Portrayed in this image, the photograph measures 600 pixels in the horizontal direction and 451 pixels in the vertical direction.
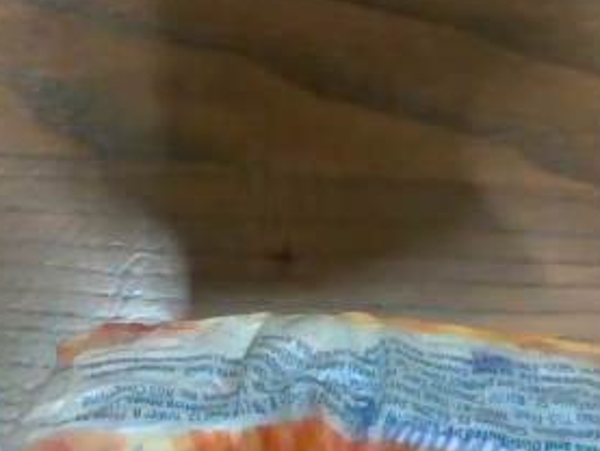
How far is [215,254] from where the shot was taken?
0.134m

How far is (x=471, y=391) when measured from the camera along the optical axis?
2.65 inches

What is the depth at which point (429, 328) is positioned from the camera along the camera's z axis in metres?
0.075

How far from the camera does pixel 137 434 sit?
0.212 feet

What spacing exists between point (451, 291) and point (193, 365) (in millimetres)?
80

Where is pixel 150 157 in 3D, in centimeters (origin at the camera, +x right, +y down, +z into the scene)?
(-2.7, -1.2, 12.9)

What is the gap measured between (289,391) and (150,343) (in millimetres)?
16

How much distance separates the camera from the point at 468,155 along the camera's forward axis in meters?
0.133

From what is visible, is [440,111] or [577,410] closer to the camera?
[577,410]

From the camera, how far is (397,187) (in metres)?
0.133

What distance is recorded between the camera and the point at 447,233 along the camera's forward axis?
5.37 inches

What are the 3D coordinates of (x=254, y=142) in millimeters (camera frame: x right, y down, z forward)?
(-8, -15, 130)

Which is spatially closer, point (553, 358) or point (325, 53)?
point (553, 358)

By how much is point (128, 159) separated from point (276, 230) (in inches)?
1.18

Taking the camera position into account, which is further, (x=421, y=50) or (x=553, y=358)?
(x=421, y=50)

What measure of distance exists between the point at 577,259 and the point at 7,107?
11.1cm

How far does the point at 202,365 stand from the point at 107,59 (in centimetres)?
7.2

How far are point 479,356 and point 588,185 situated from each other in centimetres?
7.8

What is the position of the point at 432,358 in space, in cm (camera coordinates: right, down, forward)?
(1.3, 1.4, 7.1)

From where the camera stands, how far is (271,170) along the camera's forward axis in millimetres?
131

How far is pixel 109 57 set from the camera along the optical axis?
0.124m
